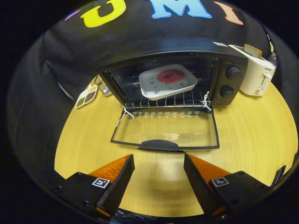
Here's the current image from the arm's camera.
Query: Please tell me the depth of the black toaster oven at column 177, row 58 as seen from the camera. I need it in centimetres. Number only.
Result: 16.4
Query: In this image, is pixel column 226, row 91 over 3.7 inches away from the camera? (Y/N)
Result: Y
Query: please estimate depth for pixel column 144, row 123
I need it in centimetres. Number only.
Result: 30.1
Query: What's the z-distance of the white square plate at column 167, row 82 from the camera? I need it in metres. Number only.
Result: 0.289
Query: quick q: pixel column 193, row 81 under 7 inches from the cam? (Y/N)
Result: N
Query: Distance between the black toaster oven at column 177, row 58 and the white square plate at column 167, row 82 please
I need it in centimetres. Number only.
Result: 12.6
